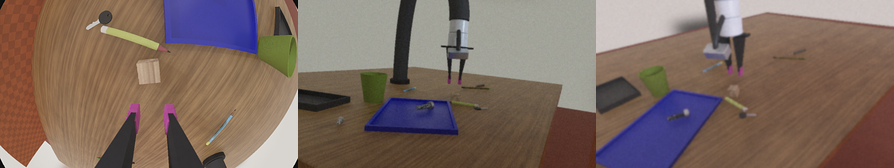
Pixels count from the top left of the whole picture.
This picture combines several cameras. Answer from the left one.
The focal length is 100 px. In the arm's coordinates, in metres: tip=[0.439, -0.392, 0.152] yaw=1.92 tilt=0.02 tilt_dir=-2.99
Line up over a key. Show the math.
Key: at (101, 19)
Spot straight below the gripper: (152, 89)
Gap right in the picture ≈ -0.073 m
Gap up in the picture ≈ 0.109 m
Picture right, in the arm's axes = (cos(yaw), sin(yaw)) = (cos(1.92), sin(1.92)) = (-0.342, 0.940)
Picture up, in the arm's axes = (-sin(yaw), cos(yaw)) = (-0.940, -0.342)
Move = gap right × picture right + gap up × picture up = -0.073 × (-0.342, 0.940) + 0.109 × (-0.940, -0.342) = (-0.077, -0.106) m
New position = tip + move = (0.439, -0.392) + (-0.077, -0.106) = (0.362, -0.498) m
Length of the move = √((-0.077)² + (-0.106)²) = 0.131 m
Lined up already (within 0.02 m)? 0.131 ≥ 0.02, so no
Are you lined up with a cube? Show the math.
Cube: at (148, 71)
Spot straight below the gripper: (152, 89)
Gap right in the picture ≈ -0.004 m
Gap up in the picture ≈ 0.036 m
Picture right, in the arm's axes = (cos(yaw), sin(yaw)) = (cos(1.92), sin(1.92)) = (-0.342, 0.940)
Picture up, in the arm's axes = (-sin(yaw), cos(yaw)) = (-0.940, -0.342)
Move = gap right × picture right + gap up × picture up = -0.004 × (-0.342, 0.940) + 0.036 × (-0.940, -0.342) = (-0.032, -0.016) m
New position = tip + move = (0.439, -0.392) + (-0.032, -0.016) = (0.407, -0.408) m
Length of the move = √((-0.032)² + (-0.016)²) = 0.036 m
Lined up (within 0.02 m)? 0.036 ≥ 0.02, so no
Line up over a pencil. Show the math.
Pencil: at (220, 128)
Spot straight below the gripper: (152, 89)
Gap right in the picture ≈ 0.166 m
Gap up in the picture ≈ -0.101 m
Picture right, in the arm's axes = (cos(yaw), sin(yaw)) = (cos(1.92), sin(1.92)) = (-0.342, 0.940)
Picture up, in the arm's axes = (-sin(yaw), cos(yaw)) = (-0.940, -0.342)
Move = gap right × picture right + gap up × picture up = 0.166 × (-0.342, 0.940) + (-0.101) × (-0.940, -0.342) = (0.038, 0.191) m
New position = tip + move = (0.439, -0.392) + (0.038, 0.191) = (0.477, -0.201) m
Length of the move = √(0.038² + 0.191²) = 0.195 m
Lined up already (within 0.02 m)? 0.195 ≥ 0.02, so no
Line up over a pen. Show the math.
Pen: at (133, 38)
Spot straight below the gripper: (152, 89)
Gap right in the picture ≈ -0.024 m
Gap up in the picture ≈ 0.076 m
Picture right, in the arm's axes = (cos(yaw), sin(yaw)) = (cos(1.92), sin(1.92)) = (-0.342, 0.940)
Picture up, in the arm's axes = (-sin(yaw), cos(yaw)) = (-0.940, -0.342)
Move = gap right × picture right + gap up × picture up = -0.024 × (-0.342, 0.940) + 0.076 × (-0.940, -0.342) = (-0.063, -0.049) m
New position = tip + move = (0.439, -0.392) + (-0.063, -0.049) = (0.376, -0.441) m
Length of the move = √((-0.063)² + (-0.049)²) = 0.080 m
Lined up already (within 0.02 m)? 0.080 ≥ 0.02, so no
